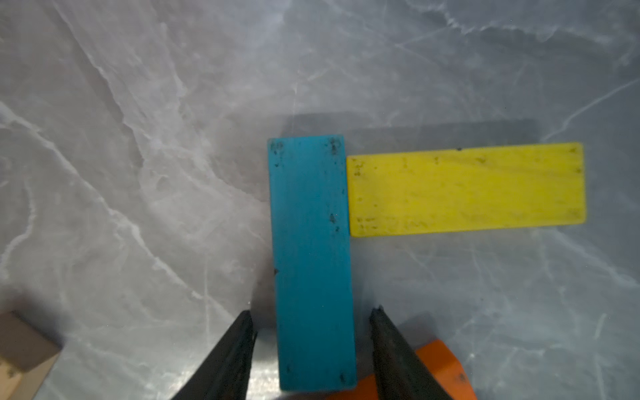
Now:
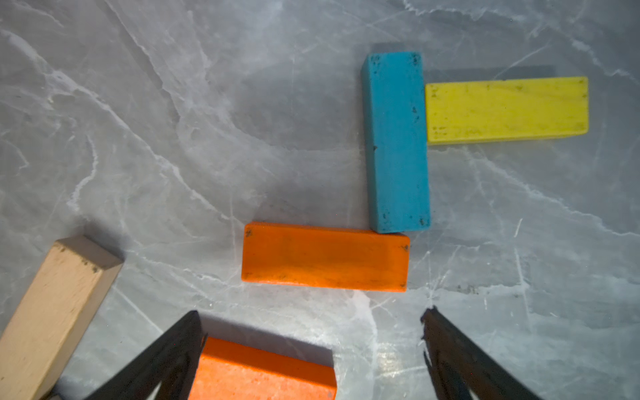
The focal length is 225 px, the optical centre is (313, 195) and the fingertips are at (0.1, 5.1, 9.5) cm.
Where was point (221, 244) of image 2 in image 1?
[191, 332]
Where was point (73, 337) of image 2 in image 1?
out of view
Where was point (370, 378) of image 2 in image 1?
out of view
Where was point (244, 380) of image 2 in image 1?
out of view
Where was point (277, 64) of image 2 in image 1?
[273, 94]
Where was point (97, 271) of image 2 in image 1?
[14, 376]
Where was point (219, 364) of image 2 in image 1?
out of view
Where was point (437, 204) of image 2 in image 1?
[486, 290]
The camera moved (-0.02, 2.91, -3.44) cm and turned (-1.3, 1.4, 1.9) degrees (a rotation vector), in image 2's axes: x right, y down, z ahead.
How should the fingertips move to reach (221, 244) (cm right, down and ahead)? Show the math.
In image 1: (191, 332)
Lens distortion: small
Corrected for the turn = (191, 332) rotated by (1.3, -1.4, -1.9) degrees = (190, 331)
Shift in y = 331 − 244 = 87 px
Pixels from centre = 331 − 195 = 136 px
Depth = (focal length × move down − pixels from centre × move ahead) ÷ shift = (225 × 2.91 − 136 × (-3.44)) ÷ 87 = (654.75 − (-467.84)) ÷ 87 = 1122.59 ÷ 87 = 12.9 cm
Right of the camera ≈ -5.3 cm
Down from the camera ≈ 2.6 cm
From the fingertips = (right, down, depth) − fingertips = (-5.3, 2.6, 12.9) − (0.1, 5.1, 9.5) = (-5.4, -2.5, 3.4) cm
Between the fingers? no
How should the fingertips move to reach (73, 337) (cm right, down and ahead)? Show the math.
In image 1: out of view, so can't triangulate
Depth by eye ≈ 12.5 cm
Right of the camera ≈ -13.4 cm
Down from the camera ≈ 7.4 cm
From the fingertips = (right, down, depth) − fingertips = (-13.4, 7.4, 12.5) − (0.1, 5.1, 9.5) = (-13.5, 2.3, 3.0) cm
Between the fingers? no
